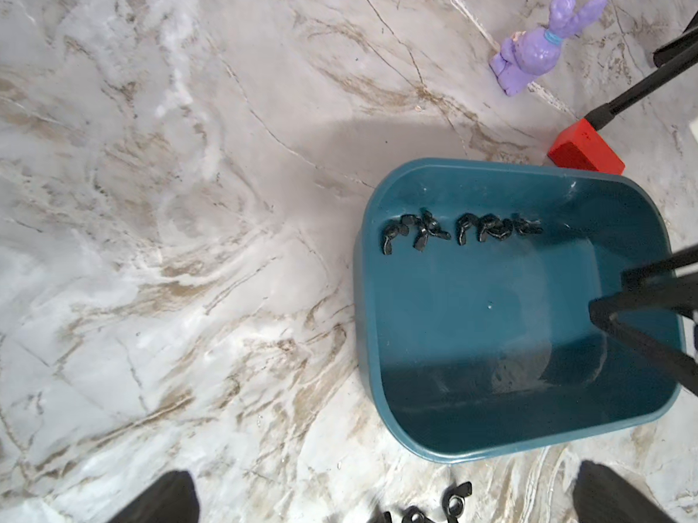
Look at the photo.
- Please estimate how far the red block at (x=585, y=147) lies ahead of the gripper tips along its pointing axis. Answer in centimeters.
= 27.5
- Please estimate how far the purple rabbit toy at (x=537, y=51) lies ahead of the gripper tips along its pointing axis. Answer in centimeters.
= 27.4
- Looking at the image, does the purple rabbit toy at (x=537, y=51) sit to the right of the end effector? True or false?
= true
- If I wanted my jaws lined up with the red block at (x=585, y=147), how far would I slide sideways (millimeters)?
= right 168
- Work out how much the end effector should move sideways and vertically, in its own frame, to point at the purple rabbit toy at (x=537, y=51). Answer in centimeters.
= right 11.5; up 8.8
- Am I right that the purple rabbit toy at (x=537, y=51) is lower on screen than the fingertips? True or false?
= false
